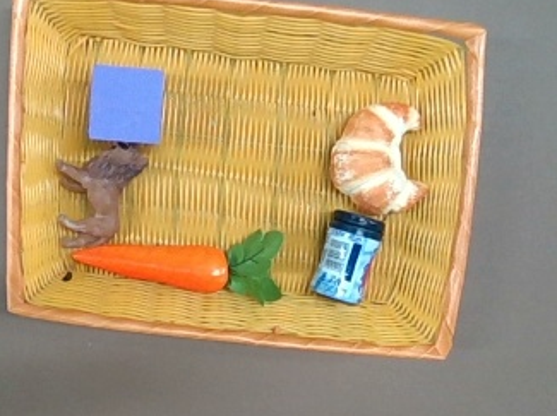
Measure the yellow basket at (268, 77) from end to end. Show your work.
Physical span ≈ 39.1 cm
Edges: (10, 147), (474, 193)
Apparent span = √((474 − 10)² + (193 − 147)²) = 466 px
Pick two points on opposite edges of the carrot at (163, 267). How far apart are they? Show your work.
Physical span ≈ 16.4 cm
Edges: (89, 267), (269, 267)
Apparent span = 269 − 89 = 180 px
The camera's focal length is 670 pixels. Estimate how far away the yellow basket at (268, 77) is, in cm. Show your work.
Distance from the camera = focal length × physical span / apparent span = 670 × 39.1 / 466 = 56.2 cm
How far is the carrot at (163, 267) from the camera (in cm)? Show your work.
Distance from the camera = focal length × physical span / apparent span = 670 × 16.4 / 180 = 61.0 cm
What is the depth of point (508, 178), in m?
0.616
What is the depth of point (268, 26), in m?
0.555
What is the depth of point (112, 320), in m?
0.575
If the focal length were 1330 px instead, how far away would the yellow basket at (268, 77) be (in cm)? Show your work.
Distance from the camera = focal length × physical span / apparent span = 1330 × 39.1 / 466 = 111.6 cm
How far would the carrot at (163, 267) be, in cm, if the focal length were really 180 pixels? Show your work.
Distance from the camera = focal length × physical span / apparent span = 180 × 16.4 / 180 = 16.4 cm
